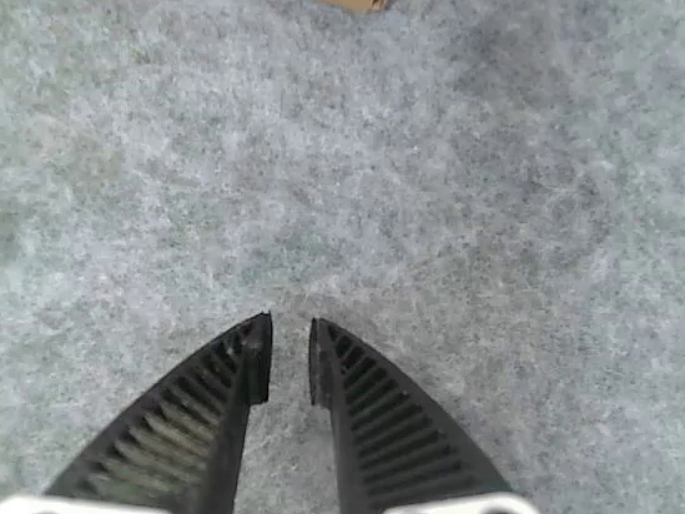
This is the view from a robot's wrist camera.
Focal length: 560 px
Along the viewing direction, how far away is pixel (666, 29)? 15.4 cm.
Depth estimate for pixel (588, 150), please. 15.0 cm.
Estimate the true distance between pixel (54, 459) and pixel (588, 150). 15.3 cm.
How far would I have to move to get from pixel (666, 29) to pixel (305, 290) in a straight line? 12.1 cm.
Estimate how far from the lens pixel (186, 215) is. 13.7 cm.
